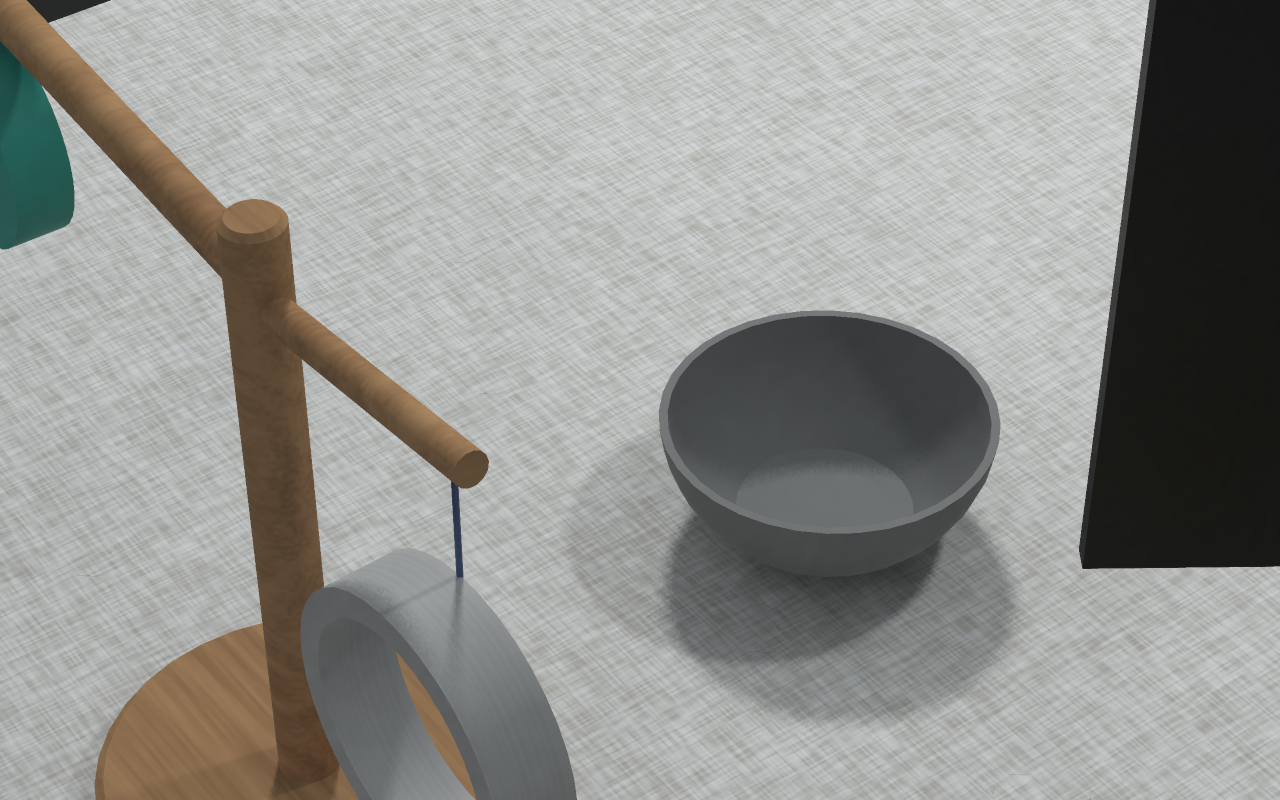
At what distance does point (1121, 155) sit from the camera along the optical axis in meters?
1.189

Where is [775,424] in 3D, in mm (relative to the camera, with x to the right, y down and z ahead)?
(47, 9, 1047)

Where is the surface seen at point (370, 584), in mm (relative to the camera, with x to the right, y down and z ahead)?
(-69, 48, 770)

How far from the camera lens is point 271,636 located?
0.879m

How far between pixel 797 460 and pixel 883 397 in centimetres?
3.7

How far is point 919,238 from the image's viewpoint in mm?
1148

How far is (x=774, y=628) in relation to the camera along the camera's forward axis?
3.237ft

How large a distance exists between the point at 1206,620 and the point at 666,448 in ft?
0.616

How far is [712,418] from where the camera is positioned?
1033mm

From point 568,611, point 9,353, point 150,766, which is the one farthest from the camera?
point 9,353

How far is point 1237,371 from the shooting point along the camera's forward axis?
0.802 m

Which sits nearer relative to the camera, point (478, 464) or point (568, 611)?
point (478, 464)

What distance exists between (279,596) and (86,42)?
456 mm

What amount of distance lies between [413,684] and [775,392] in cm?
18.0

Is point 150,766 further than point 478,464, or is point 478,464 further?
point 150,766

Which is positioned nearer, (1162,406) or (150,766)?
(1162,406)

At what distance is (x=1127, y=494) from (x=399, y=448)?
0.315 metres

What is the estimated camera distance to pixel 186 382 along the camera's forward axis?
1.083 metres

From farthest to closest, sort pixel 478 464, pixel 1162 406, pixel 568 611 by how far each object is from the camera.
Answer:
1. pixel 568 611
2. pixel 1162 406
3. pixel 478 464

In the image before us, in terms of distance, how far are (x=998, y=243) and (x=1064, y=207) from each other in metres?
0.036

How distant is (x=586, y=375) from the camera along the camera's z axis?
42.74 inches

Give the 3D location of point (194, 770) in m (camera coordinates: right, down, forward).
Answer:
(-0.137, 0.114, 0.920)

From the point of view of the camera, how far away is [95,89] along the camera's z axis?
0.846 meters
